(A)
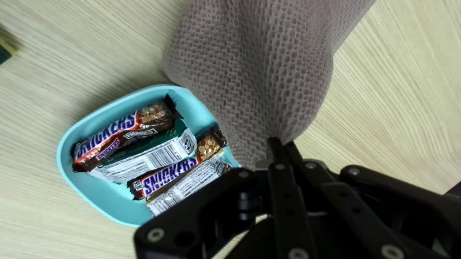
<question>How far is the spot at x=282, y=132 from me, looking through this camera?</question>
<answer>about 161 millimeters</answer>
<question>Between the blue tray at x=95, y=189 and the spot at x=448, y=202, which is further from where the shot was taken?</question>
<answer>the blue tray at x=95, y=189</answer>
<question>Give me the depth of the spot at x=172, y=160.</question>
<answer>about 294 millimeters</answer>
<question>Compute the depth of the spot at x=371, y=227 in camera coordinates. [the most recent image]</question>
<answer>about 78 millimeters</answer>
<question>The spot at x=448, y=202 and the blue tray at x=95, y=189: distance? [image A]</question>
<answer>about 335 millimeters</answer>
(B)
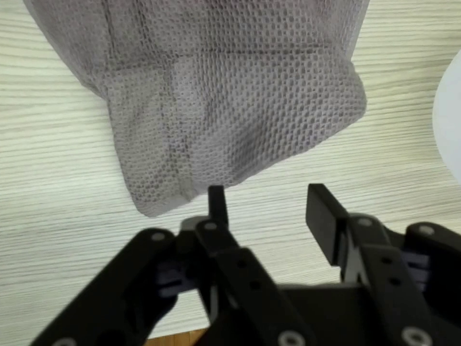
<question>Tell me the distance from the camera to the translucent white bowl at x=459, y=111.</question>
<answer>about 302 millimeters</answer>
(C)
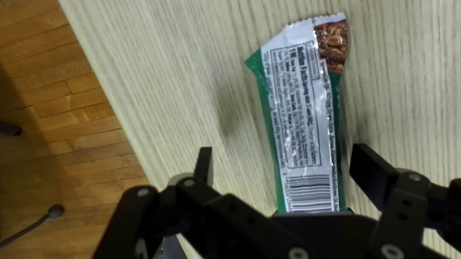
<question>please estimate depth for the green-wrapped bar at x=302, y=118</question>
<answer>about 139 millimeters</answer>
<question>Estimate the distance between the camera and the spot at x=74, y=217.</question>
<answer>about 1343 millimeters</answer>
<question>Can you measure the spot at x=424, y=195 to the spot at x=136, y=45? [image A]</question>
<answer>about 259 millimeters</answer>
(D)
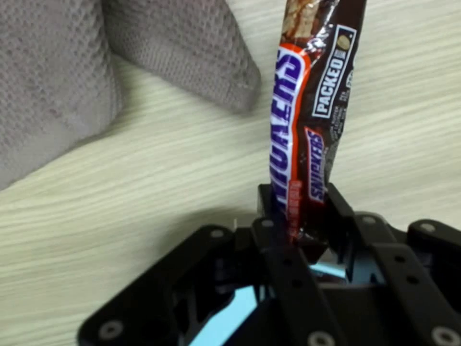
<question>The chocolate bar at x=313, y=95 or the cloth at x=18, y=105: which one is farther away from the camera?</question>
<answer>the cloth</answer>
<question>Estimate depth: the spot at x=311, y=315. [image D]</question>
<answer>about 75 millimeters</answer>
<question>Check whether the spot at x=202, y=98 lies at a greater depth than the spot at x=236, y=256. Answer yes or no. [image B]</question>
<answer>yes</answer>
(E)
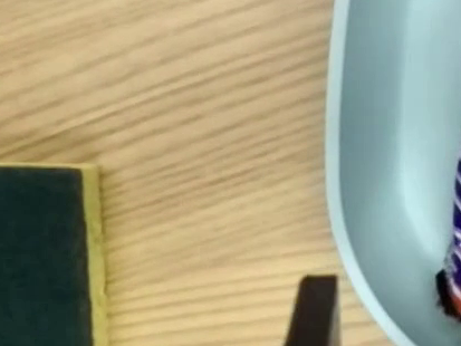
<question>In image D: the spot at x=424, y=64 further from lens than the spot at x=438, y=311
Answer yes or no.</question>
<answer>yes</answer>
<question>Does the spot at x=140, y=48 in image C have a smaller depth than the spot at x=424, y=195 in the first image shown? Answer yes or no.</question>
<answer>no</answer>
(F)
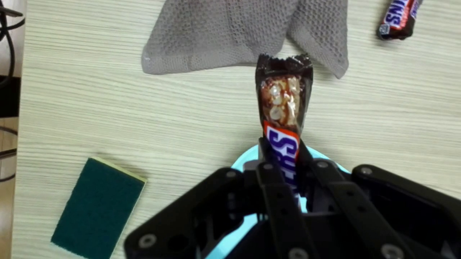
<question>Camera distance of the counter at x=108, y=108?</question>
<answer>about 311 millimeters</answer>
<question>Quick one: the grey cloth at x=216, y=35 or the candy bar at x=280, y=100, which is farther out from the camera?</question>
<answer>the grey cloth</answer>
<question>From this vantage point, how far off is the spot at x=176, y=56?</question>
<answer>about 301 millimeters</answer>
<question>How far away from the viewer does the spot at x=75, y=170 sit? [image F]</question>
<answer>about 315 millimeters</answer>
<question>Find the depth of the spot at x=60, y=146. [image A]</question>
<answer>about 265 millimeters</answer>
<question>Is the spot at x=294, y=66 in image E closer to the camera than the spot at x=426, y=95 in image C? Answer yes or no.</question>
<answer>no</answer>
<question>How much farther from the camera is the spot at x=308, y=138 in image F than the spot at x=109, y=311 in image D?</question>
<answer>233 millimeters</answer>
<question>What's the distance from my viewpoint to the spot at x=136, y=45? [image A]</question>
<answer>about 263 millimeters</answer>
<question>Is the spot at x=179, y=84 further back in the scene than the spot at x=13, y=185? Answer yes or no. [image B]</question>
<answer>no</answer>
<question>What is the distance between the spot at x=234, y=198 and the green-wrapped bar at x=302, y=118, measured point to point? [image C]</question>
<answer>about 66 millimeters</answer>
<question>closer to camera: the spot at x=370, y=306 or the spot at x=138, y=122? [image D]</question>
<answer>the spot at x=370, y=306</answer>
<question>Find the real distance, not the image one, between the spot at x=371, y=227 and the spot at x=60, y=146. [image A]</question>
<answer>about 285 millimeters</answer>
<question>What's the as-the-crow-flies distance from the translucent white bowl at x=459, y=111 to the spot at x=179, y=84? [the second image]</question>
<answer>about 230 millimeters</answer>
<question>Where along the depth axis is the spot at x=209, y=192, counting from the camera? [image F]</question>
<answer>about 108 millimeters</answer>
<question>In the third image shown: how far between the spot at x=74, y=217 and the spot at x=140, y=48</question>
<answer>about 1491 millimeters</answer>
